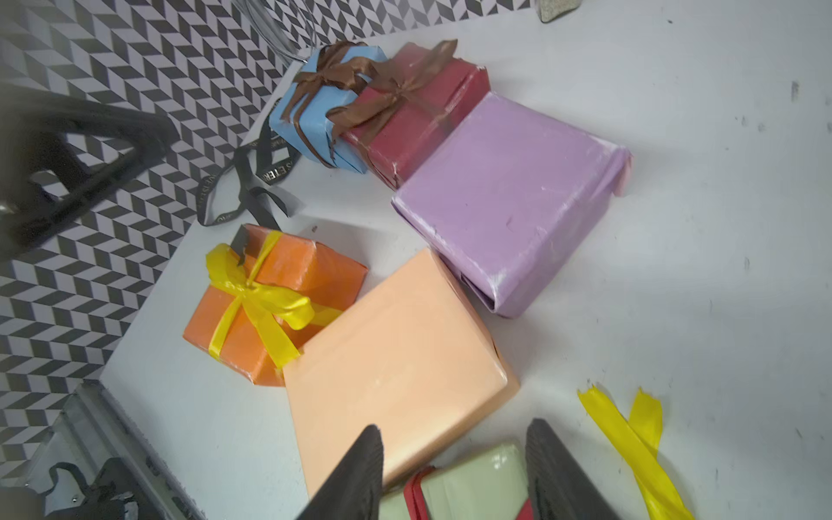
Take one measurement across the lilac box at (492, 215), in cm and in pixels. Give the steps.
True size ~ 13.4 cm
Endpoints: (448, 264), (574, 128)
Size in pixels = sqrt((574 - 448)**2 + (264 - 128)**2) = 185 px
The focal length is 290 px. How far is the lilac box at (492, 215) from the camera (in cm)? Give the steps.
Depth = focal length * true size / size in pixels = 290 * 13.4 / 185 = 21.0 cm
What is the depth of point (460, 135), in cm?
25.0
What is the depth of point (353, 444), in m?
0.08
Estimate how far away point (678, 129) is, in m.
0.28
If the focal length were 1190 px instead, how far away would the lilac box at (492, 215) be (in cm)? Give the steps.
Depth = focal length * true size / size in pixels = 1190 * 13.4 / 185 = 86.2 cm
